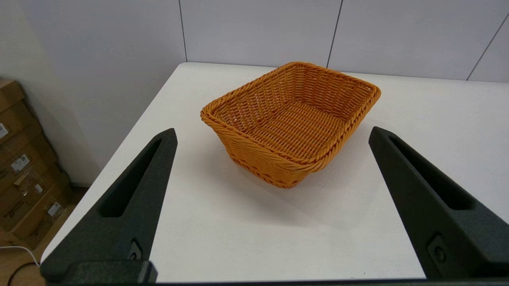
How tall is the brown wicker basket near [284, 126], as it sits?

8.4 cm

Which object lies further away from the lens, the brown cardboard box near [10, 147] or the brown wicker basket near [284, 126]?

The brown cardboard box

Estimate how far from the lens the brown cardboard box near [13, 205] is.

91.1 cm

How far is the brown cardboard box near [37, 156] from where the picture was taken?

97.6 cm

